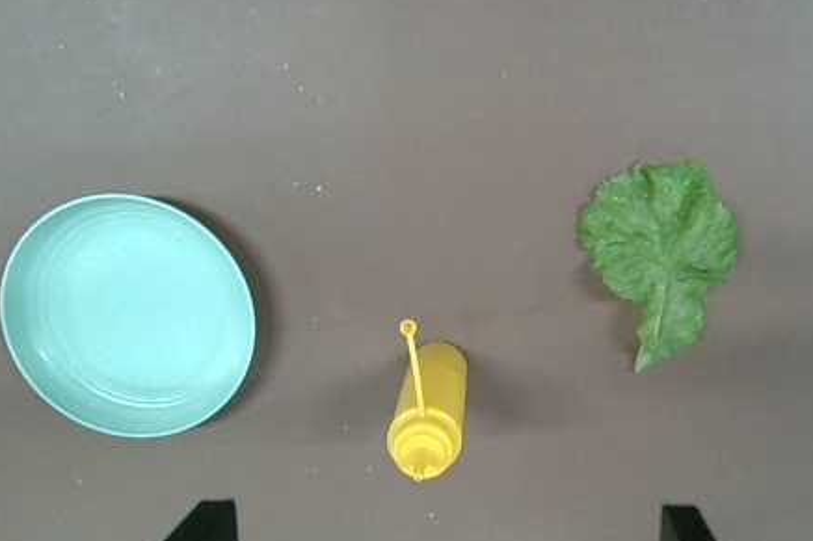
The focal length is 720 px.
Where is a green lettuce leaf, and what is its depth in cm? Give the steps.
Location: (657, 233)
Endpoints: (630, 169), (701, 331)
Size in pixels = √((701 - 630)² + (331 - 169)²) = 177 px
Actual size ≈ 14.5 cm
Distance from the camera = focal length · actual size / size in pixels = 720 · 14.5 / 177 = 59.0 cm
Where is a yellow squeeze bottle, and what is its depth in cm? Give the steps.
Location: (430, 409)
Endpoints: (399, 398), (464, 406)
Size in pixels = √((464 - 399)² + (406 - 398)²) = 65 px
Actual size ≈ 4.3 cm
Distance from the camera = focal length · actual size / size in pixels = 720 · 4.3 / 65 = 47.6 cm
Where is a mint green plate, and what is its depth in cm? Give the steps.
Location: (123, 302)
Endpoints: (0, 315), (253, 315)
Size in pixels = 253 - 0 = 253 px
Actual size ≈ 19.6 cm
Distance from the camera = focal length · actual size / size in pixels = 720 · 19.6 / 253 = 55.8 cm
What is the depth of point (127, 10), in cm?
53.8
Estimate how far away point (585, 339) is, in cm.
59.5
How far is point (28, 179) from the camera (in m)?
0.563
